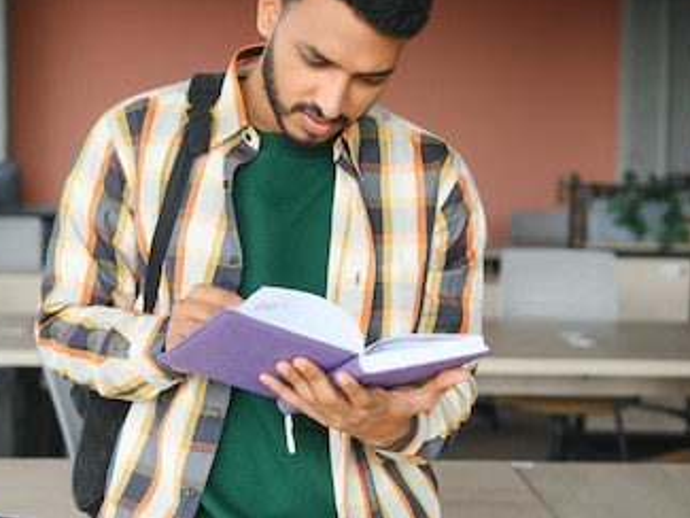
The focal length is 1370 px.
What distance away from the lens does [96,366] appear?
158 cm

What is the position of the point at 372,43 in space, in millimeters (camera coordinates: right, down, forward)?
(31, -243, 1548)

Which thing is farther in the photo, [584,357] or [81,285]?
[584,357]

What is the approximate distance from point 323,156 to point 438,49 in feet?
38.4

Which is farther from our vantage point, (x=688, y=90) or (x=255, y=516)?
(x=688, y=90)

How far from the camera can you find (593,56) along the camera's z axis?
13.3m

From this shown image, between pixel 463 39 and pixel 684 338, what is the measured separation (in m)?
8.59

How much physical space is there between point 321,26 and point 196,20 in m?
11.8

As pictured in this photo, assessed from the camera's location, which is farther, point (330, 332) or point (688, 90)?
point (688, 90)

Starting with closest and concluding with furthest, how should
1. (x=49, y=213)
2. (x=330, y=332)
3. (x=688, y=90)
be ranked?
(x=330, y=332) < (x=49, y=213) < (x=688, y=90)

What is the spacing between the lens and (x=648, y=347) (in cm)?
473

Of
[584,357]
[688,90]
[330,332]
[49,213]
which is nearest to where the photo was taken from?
[330,332]

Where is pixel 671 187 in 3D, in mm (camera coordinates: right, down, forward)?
(1745, -380, 7397)

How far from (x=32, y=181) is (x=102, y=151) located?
11640 millimetres

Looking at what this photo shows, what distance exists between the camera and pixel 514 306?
5633 millimetres

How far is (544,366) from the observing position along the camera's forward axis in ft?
14.3

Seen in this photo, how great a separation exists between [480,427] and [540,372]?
3.41 meters

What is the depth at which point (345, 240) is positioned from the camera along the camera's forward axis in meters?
1.65

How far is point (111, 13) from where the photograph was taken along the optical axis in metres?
13.0

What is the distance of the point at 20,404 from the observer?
4451mm

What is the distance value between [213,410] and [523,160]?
11.9 m

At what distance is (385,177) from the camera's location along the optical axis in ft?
5.57

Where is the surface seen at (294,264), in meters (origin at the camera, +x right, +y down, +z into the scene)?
(-0.06, 0.01, 1.65)
